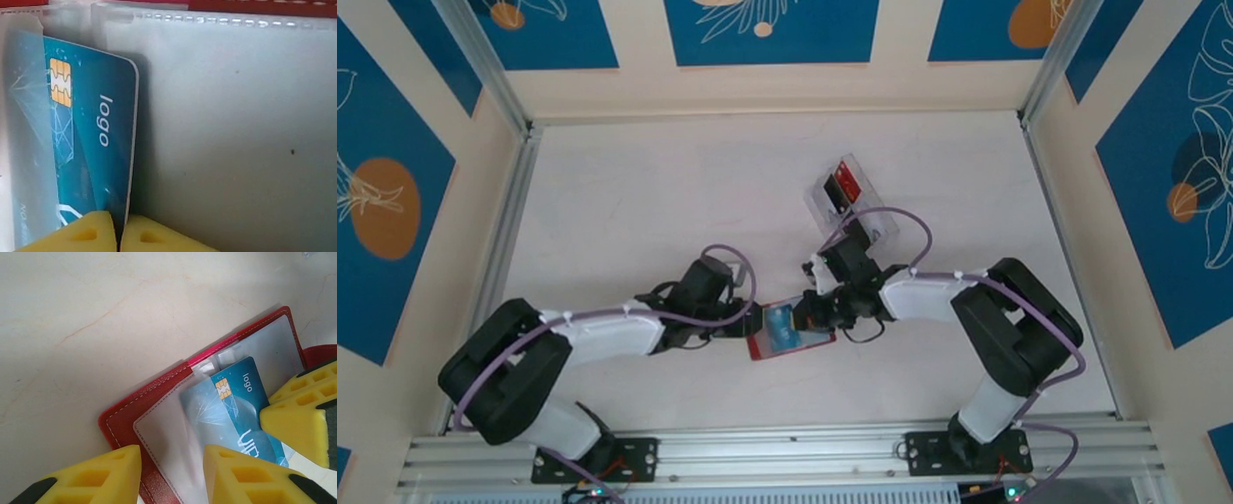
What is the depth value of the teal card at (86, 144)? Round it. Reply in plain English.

The range from the camera to the teal card at (86, 144) is 4 inches.

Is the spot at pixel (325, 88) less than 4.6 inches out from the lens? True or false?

true

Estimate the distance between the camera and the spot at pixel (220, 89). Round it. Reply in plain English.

The camera sees the spot at pixel (220, 89) at a depth of 3 inches.

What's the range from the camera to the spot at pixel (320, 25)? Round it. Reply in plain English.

The range from the camera to the spot at pixel (320, 25) is 3 inches.

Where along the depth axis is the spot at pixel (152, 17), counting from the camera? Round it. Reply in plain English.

In this image, the depth of the spot at pixel (152, 17) is roughly 3 inches.

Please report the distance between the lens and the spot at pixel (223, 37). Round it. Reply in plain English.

The spot at pixel (223, 37) has a depth from the camera of 3 inches.

